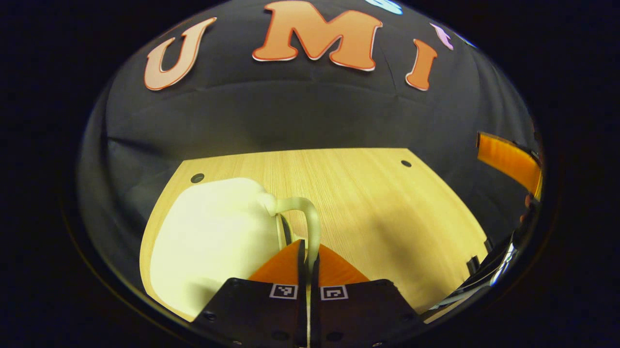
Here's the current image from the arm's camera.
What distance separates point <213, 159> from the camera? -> 58.3cm
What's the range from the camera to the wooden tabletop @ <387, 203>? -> 44.5cm
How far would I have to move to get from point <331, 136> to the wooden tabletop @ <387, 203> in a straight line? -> 36.5cm
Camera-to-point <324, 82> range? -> 41.1cm
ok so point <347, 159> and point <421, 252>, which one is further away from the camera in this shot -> point <347, 159>
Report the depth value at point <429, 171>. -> 58.8cm
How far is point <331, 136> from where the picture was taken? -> 60.5cm
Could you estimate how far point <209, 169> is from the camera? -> 53.3cm
